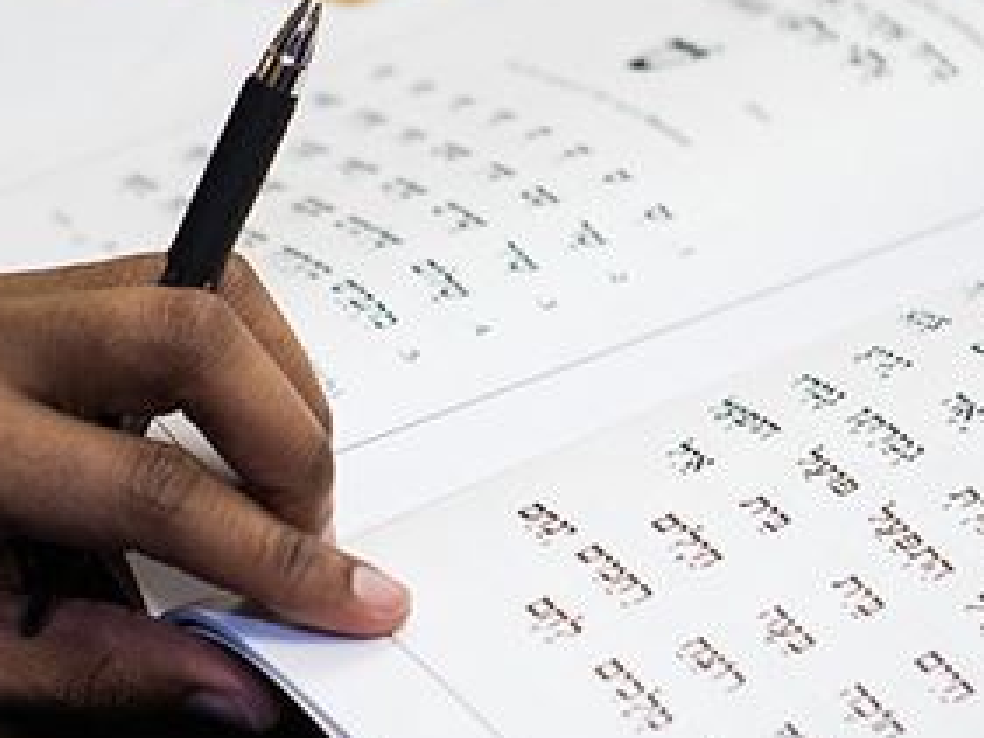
> Let me know the depth of the black pen at (190,267). Roughly is fine. Reply in plain English.
The black pen at (190,267) appears at a camera distance of 75cm.
> I'd like to know the width of the black pen at (190,267). Roughly is fine. Reply in plain English.
To fit around the black pen at (190,267), the fingers should spread 1cm.
> Roughly how long would you say the black pen at (190,267) is? Roughly is fine. Reply in plain English.
From one end to the other, the black pen at (190,267) is roughly 13cm.
